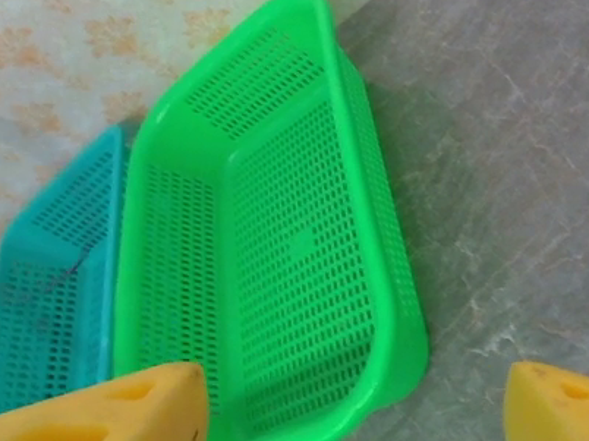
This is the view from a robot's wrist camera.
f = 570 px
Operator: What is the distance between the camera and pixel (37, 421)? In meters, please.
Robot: I'd estimate 0.077 m.
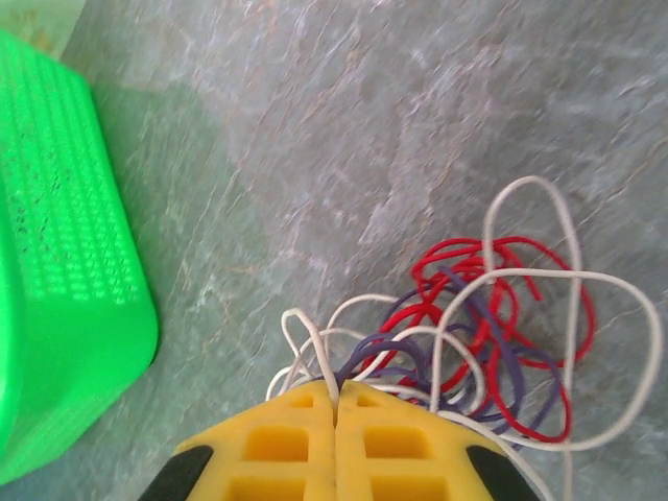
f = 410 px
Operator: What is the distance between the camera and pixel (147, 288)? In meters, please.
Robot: I'd estimate 0.282 m.
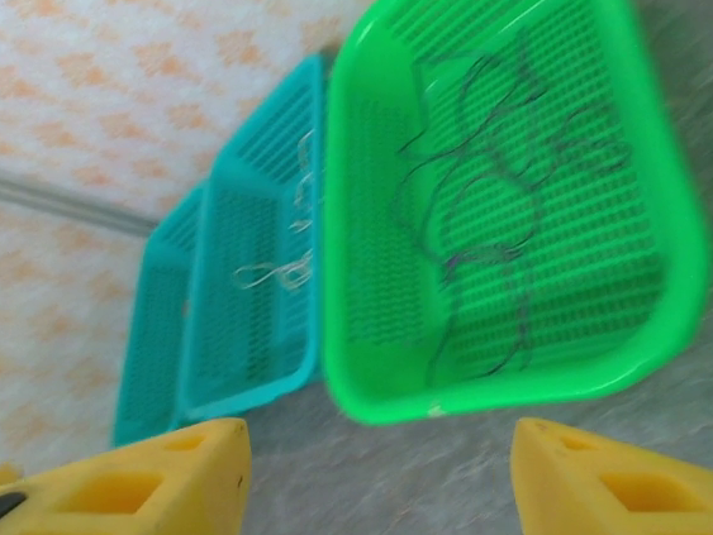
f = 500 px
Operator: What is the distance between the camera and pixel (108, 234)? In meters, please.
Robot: I'd estimate 0.835 m.
